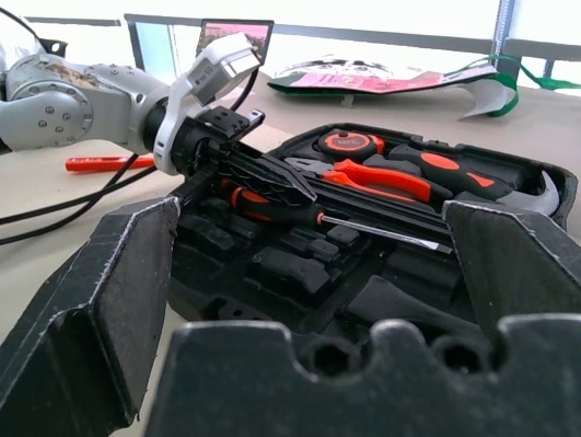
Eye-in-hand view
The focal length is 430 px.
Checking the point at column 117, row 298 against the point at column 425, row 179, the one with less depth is the point at column 117, row 298.
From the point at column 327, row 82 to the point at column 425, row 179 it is 32.9 cm.
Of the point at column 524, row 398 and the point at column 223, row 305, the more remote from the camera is the point at column 223, row 305.
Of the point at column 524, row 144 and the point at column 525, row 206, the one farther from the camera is the point at column 524, row 144.
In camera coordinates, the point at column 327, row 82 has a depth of 62.9 cm.
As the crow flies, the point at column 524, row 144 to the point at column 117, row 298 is 50.4 cm.
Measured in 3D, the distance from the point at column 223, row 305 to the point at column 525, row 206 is 22.6 cm.
